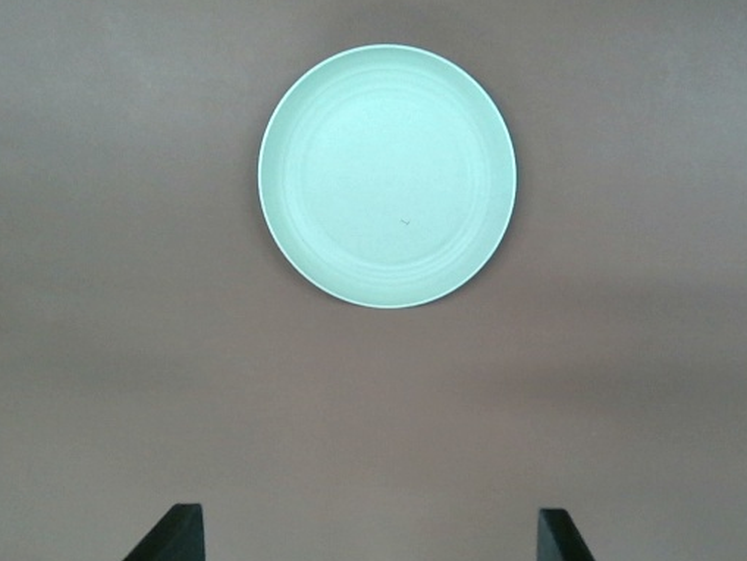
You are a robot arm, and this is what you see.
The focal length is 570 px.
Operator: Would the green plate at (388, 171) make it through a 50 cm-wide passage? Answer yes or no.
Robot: Yes
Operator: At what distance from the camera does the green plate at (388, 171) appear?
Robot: ~513 mm
